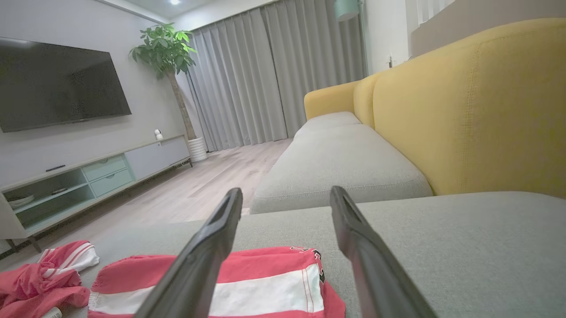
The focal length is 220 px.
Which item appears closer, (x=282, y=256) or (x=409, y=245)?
(x=282, y=256)

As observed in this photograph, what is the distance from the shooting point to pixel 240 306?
0.753ft

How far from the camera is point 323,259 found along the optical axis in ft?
1.012

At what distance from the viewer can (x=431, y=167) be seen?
2.052 ft

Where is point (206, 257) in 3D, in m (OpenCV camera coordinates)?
(-0.025, 0.027, 0.072)

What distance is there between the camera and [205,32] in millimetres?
3601

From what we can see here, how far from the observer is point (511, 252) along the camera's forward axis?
0.842 ft

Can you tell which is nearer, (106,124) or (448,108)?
(448,108)

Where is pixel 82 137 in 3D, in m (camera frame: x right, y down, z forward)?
(-2.058, -0.400, 2.159)

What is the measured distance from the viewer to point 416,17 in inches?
56.42

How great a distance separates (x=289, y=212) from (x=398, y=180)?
34.3cm

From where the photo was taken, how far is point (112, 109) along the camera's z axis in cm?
240.7

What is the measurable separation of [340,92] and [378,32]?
719mm

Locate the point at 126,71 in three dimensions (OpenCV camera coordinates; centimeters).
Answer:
(-201.7, -135.4, 274.0)

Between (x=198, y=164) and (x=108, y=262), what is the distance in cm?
310.0

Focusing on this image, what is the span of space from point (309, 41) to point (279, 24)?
539 millimetres

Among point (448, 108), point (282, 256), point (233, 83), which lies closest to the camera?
point (282, 256)

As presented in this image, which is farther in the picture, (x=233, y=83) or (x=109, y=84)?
(x=233, y=83)

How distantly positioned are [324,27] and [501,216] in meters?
3.785

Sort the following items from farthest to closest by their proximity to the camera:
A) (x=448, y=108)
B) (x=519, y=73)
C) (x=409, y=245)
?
(x=448, y=108), (x=519, y=73), (x=409, y=245)

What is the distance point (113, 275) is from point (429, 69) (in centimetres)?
86.5

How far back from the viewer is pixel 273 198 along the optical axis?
700 millimetres

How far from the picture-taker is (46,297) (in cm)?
30.5
